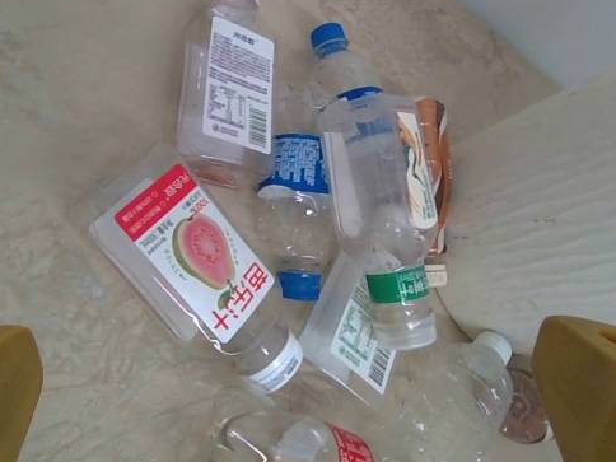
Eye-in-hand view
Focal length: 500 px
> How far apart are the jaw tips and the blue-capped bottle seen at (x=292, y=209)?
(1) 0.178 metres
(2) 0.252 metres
(2) 0.252 metres
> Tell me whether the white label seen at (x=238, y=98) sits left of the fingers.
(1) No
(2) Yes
(2) Yes
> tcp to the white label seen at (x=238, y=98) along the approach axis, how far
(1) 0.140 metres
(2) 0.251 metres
(2) 0.251 metres
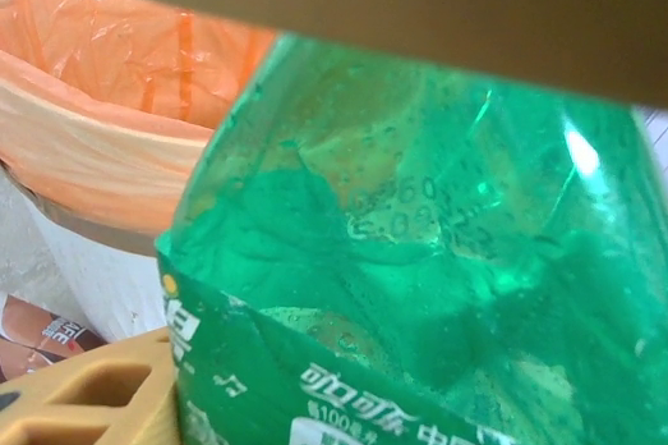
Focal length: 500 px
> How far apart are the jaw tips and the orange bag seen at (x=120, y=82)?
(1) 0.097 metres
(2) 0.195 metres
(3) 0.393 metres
(3) 0.393 metres
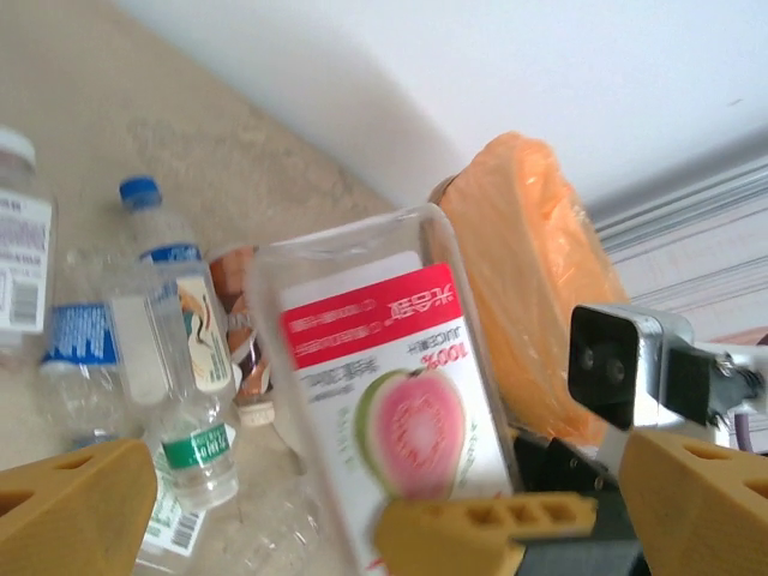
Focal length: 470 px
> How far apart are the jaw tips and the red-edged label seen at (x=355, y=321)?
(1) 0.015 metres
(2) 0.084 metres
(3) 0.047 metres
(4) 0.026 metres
(3) 0.047 metres
